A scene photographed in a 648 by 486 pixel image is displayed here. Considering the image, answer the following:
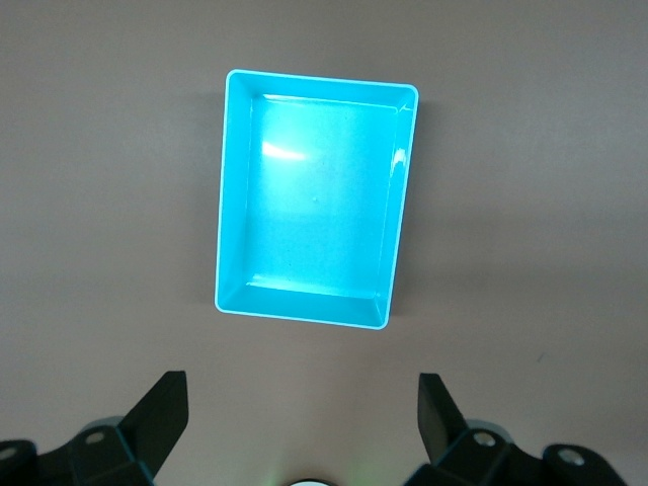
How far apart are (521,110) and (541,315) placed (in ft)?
1.058

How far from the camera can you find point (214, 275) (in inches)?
25.18

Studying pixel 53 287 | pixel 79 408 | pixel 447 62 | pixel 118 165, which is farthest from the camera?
pixel 79 408

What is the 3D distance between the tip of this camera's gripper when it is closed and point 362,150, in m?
0.483

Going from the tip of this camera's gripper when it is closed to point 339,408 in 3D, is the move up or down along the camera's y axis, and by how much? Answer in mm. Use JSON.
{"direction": "down", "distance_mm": 216}

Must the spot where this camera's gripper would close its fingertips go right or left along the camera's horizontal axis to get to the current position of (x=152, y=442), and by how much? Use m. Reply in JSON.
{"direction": "left", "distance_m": 0.045}

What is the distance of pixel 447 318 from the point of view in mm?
639

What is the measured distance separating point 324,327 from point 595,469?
568 millimetres

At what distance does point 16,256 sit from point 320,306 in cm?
51.3

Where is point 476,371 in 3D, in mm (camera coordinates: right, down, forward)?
(250, 207, 654)

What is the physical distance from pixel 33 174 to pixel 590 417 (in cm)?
100.3

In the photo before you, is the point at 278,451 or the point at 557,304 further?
the point at 278,451

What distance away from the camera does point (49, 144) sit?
609mm

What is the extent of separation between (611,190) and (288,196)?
0.493 m

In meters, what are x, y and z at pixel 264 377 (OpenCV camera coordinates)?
(-0.107, 0.222, 0.670)

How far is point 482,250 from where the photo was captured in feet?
2.020

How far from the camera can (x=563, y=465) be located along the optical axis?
0.304 ft

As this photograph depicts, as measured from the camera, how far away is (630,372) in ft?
2.114

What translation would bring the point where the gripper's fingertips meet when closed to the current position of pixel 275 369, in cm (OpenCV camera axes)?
(-7.7, 14.5, 50.2)

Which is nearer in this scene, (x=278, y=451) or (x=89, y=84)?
(x=89, y=84)

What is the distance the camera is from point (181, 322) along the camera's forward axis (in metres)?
0.657

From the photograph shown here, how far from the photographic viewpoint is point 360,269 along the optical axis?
630mm

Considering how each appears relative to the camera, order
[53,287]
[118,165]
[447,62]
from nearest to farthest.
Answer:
[447,62] < [118,165] < [53,287]

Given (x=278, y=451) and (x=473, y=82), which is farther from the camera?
(x=278, y=451)

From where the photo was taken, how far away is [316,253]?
0.628 metres

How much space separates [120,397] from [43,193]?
1.209 ft

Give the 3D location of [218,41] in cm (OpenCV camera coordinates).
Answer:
(-16.0, -30.3, 57.2)
